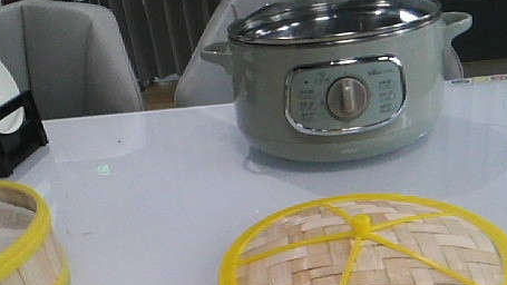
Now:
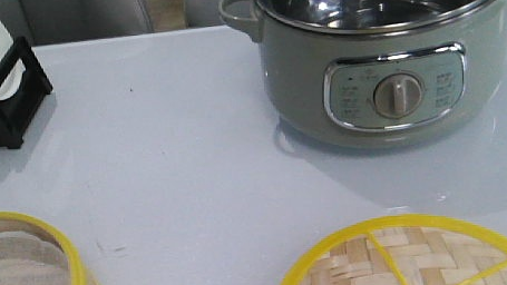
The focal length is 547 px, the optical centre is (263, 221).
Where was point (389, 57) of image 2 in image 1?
[338, 62]
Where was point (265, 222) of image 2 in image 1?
[229, 212]
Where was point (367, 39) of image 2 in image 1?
[319, 47]
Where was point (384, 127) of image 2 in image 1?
[337, 130]
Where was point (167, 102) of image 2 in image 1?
[150, 147]
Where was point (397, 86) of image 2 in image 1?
[345, 88]
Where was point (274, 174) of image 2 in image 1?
[241, 184]
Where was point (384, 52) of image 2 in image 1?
[334, 58]
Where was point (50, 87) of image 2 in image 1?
[46, 140]
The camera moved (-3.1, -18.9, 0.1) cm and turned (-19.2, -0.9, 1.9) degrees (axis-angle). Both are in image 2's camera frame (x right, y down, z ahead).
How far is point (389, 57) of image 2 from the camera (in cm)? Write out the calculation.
Match in image 1: (338, 62)
Lens distortion: small
Corrected for the turn = (338, 62) rotated by (19.2, 0.9, -1.9) degrees = (351, -172)
Parallax in y = -172 − 57 = -229 px
Pixels from centre = -172 − 221 = -393 px
Depth = (focal length × move down − pixels from centre × move ahead) / parallax = (547 × (-18.9) − (-393) × 0.1) / (-229) = (-10338.3 − (-39.3)) / (-229) = -10299 / (-229) = 45.0 cm
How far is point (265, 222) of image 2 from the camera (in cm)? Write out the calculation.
Match in image 1: (229, 212)
Lens distortion: small
Corrected for the turn = (229, 212) rotated by (19.2, 0.9, -1.9) degrees = (232, 22)
Parallax in y = 22 − 222 = -200 px
Pixels from centre = 22 − 221 = -199 px
Depth = (focal length × move down − pixels from centre × move ahead) / parallax = (547 × (-18.9) − (-199) × 0.1) / (-200) = (-10338.3 − (-19.9)) / (-200) = -10318.4 / (-200) = 51.6 cm
